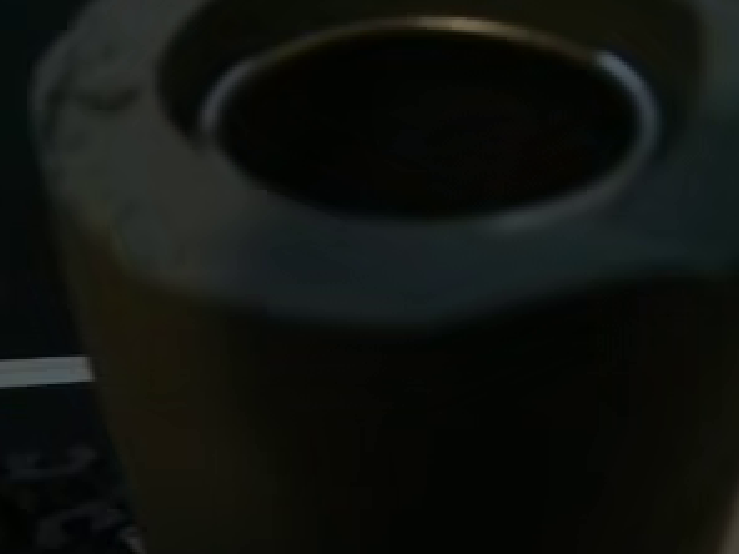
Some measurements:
<question>What's the as-the-crow-flies distance from the point at 700,310 to the point at 652,365? (Unit: meters) Digits only.</question>
<answer>0.003</answer>
<question>Does the camera see the point at 116,537 at a greater distance than the point at 612,380?</question>
<answer>Yes</answer>
<question>How far does the point at 393,243 lie from the point of view of this shot? (Unit: meters) Digits only.</question>
<answer>0.045</answer>
<question>What depth does the camera see the point at 700,310 at? (Unit: meters) Digits only.</question>
<answer>0.046</answer>
<question>How far apart, point to point, are the point at 490,228 and the point at 116,537? (Unit: meters) Digits only.</question>
<answer>0.898</answer>
<question>please estimate depth for the point at 652,365
(Unit: meters) Digits only.</question>
<answer>0.046</answer>
<question>What's the z-distance of the point at 690,188 from the camera? (Unit: meters) Digits only.</question>
<answer>0.048</answer>
<question>the depth at the point at 490,228? (Unit: meters) Digits only.</question>
<answer>0.045</answer>
